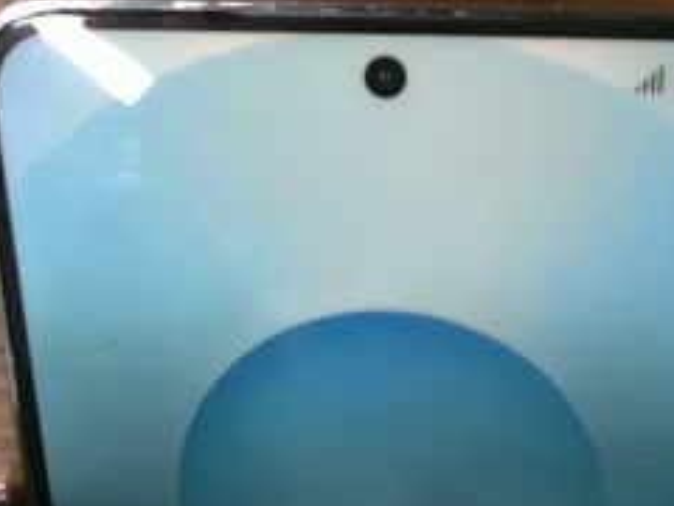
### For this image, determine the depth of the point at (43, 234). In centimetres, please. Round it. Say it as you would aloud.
eight centimetres

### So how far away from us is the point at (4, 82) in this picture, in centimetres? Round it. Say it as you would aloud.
eight centimetres

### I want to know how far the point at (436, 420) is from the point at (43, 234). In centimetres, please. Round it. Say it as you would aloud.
four centimetres

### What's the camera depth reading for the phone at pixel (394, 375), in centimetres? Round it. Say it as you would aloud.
eight centimetres

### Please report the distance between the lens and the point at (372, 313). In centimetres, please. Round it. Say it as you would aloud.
eight centimetres

